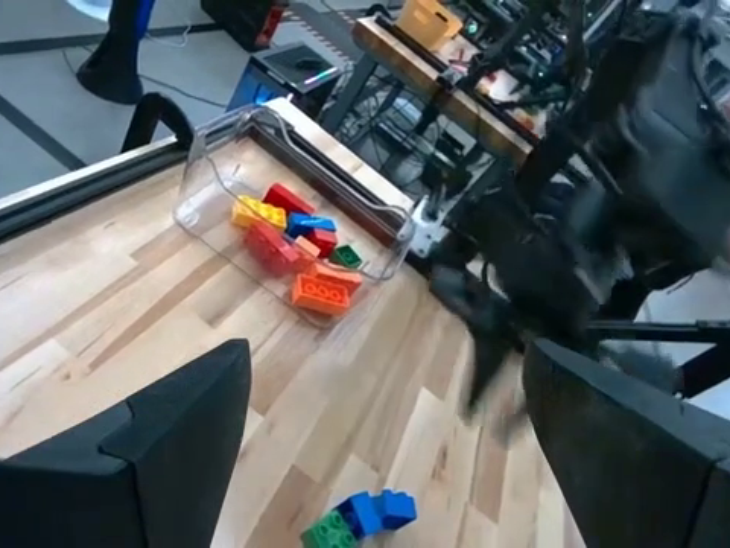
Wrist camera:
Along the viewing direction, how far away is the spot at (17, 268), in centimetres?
Roughly 40.2 centimetres.
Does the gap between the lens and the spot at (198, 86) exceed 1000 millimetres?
Yes.
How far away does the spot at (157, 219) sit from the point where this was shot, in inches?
Around 20.7 inches.
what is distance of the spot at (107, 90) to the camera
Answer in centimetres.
Maybe 197.5 centimetres.
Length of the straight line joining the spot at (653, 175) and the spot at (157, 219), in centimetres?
The distance is about 45.8 centimetres.
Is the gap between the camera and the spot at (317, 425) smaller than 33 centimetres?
No.
